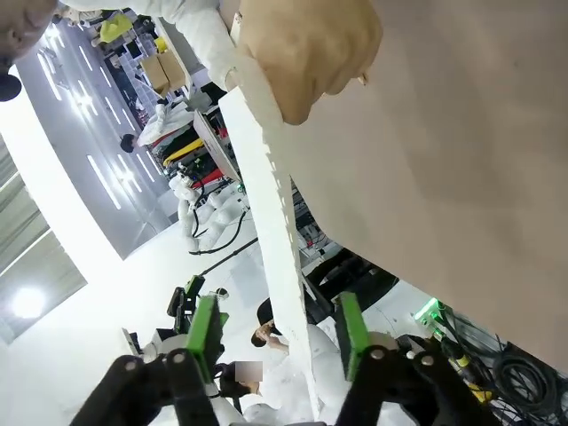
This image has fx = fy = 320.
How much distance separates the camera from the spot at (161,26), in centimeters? Approximately 140.6 cm.
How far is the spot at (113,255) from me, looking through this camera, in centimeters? 334.3 cm, roughly.
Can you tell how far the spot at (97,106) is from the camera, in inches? Roughly 176.7 in from the viewpoint.
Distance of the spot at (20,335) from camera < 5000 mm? yes
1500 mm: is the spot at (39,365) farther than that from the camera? yes
